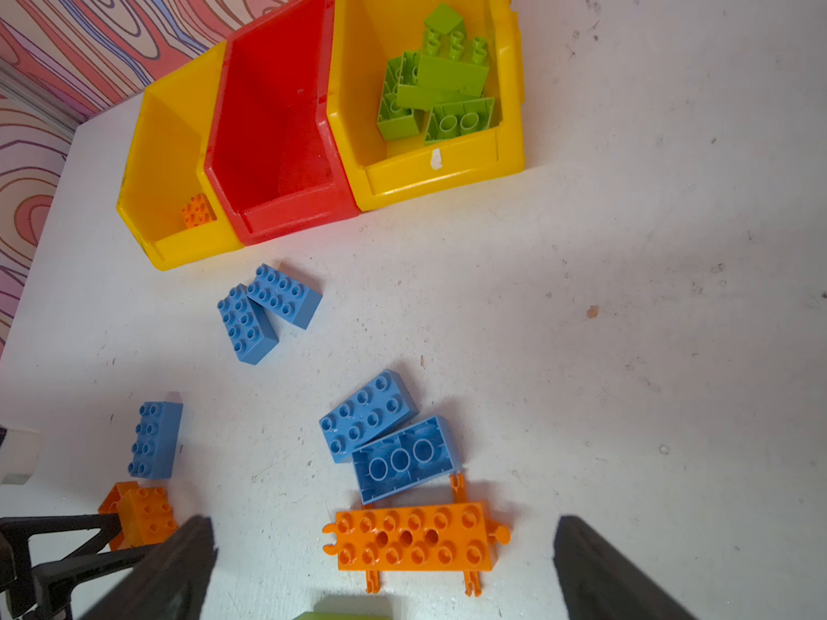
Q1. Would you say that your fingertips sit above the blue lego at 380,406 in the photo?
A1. no

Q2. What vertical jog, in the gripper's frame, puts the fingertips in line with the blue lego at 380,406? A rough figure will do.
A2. down: 7 cm

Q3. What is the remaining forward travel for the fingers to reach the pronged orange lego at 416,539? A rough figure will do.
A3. 8 cm

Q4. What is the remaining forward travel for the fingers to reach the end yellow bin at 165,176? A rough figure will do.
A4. 36 cm

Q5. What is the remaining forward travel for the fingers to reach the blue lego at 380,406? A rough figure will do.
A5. 14 cm

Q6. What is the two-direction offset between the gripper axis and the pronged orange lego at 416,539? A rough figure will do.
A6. right: 2 cm; down: 11 cm

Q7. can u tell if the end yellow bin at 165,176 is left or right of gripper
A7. left

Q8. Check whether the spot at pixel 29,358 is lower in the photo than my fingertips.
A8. no

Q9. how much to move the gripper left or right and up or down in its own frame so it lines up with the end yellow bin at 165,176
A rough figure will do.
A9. left: 24 cm; up: 5 cm

